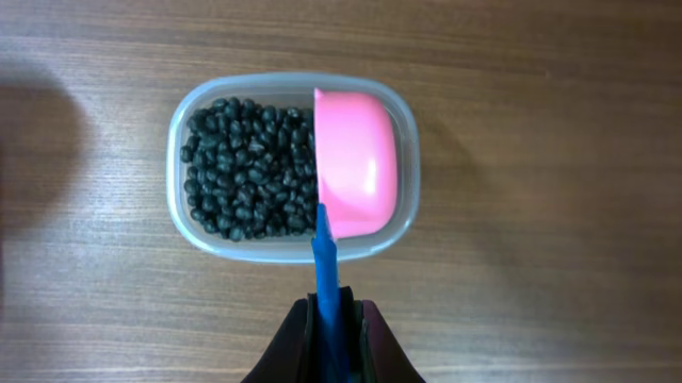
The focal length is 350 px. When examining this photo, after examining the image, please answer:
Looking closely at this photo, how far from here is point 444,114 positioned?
0.302m

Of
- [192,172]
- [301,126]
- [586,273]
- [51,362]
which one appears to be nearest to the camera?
[192,172]

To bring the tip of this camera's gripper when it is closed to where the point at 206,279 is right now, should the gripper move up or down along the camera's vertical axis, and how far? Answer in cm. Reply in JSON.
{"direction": "down", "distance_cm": 3.8}

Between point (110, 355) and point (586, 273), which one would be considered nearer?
point (110, 355)

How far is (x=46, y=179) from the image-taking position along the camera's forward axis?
27.9 centimetres

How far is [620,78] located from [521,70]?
0.310ft

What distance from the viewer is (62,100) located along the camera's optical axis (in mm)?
284

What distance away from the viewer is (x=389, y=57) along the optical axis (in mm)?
302

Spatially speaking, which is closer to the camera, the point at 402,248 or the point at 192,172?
the point at 192,172

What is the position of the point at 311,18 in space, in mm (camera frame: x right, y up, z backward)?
(-22, 151, -300)

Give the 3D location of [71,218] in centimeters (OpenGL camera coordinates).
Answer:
(-21.6, -2.3, -27.9)

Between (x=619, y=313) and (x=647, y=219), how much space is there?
0.287ft

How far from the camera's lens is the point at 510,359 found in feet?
0.961

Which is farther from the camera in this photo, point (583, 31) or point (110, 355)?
point (583, 31)

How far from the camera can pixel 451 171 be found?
0.982 feet

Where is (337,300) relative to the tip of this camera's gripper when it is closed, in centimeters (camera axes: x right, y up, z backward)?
(0.0, 0.9, 1.4)

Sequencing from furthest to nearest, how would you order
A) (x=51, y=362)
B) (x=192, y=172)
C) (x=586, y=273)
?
1. (x=586, y=273)
2. (x=51, y=362)
3. (x=192, y=172)

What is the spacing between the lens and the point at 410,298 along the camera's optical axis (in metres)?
0.291

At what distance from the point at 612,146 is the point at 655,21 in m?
0.127

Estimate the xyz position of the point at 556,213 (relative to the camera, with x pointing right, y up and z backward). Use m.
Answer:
(0.194, -0.020, -0.303)

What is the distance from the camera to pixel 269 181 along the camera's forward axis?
0.234m

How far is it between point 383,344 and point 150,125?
0.287 meters

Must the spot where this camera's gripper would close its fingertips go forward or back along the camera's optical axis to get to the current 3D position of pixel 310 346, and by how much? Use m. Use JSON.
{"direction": "back", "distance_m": 0.021}

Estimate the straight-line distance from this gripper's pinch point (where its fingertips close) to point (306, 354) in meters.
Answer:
0.030

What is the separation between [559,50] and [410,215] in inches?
9.09

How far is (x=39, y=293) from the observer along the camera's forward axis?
10.79 inches

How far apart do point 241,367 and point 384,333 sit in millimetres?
252
